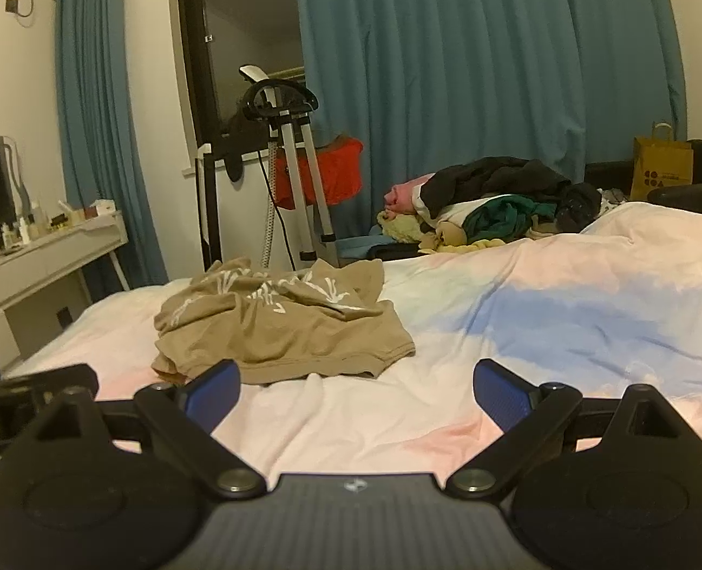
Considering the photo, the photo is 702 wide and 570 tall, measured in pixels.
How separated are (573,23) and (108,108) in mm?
2217

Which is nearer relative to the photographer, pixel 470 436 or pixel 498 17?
pixel 470 436

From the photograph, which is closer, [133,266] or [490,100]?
[490,100]

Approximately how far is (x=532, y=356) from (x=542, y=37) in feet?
4.894

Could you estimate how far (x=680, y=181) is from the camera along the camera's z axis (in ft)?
3.603

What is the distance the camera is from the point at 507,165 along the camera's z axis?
3.906 feet

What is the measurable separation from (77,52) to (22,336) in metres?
1.476

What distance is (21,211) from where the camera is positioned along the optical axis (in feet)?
4.481

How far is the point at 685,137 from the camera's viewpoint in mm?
1270

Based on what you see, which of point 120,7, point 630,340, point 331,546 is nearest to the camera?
point 331,546

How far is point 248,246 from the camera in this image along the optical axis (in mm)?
1846

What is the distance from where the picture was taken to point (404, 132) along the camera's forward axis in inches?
60.31

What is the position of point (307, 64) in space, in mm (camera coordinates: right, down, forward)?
(-175, -871, 1412)

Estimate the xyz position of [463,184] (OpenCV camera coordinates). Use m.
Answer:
(0.350, -0.311, 1.191)

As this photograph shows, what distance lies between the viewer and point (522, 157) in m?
1.474

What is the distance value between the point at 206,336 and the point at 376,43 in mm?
1468

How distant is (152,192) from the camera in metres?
1.834

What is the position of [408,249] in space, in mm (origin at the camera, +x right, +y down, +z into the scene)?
(193, -119, 1326)

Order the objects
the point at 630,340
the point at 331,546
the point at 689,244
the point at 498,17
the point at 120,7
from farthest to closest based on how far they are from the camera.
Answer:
the point at 120,7
the point at 498,17
the point at 689,244
the point at 630,340
the point at 331,546

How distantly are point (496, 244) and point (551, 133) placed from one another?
0.640m

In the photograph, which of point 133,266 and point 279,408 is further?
point 133,266

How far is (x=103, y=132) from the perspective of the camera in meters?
1.645

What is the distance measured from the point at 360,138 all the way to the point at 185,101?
0.931 meters
